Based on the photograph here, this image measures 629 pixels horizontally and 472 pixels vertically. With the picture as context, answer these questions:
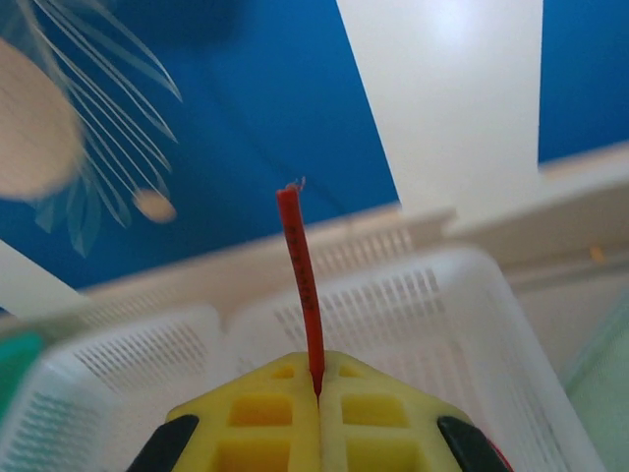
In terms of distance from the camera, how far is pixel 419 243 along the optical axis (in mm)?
416

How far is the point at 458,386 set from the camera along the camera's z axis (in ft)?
1.200

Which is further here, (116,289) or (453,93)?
(116,289)

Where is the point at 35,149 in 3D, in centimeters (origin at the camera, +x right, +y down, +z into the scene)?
(-24.0, -7.5, 33.1)

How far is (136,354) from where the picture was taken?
46.7cm

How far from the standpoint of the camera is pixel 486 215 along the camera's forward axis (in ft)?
1.269

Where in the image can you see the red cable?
(307, 285)

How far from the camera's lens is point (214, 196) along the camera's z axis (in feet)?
1.216

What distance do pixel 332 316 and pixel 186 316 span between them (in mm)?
165

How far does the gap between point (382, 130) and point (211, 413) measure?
286 mm

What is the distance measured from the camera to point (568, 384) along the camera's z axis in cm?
26.3

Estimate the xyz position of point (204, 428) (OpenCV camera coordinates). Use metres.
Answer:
(-0.017, 0.031, 0.062)

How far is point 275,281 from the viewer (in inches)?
18.23

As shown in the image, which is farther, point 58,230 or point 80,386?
point 80,386

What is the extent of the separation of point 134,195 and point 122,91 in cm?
10.8

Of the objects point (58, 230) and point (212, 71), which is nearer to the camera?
point (212, 71)

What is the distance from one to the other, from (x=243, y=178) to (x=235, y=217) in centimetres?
5.3

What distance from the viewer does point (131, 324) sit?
0.445 m
